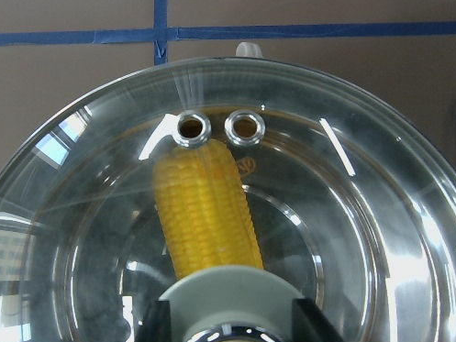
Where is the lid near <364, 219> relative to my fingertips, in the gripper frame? You'd move 0.079 m right, 0.022 m up and 0.074 m forward.
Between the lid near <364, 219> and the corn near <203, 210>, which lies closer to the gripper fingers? The corn is nearest.
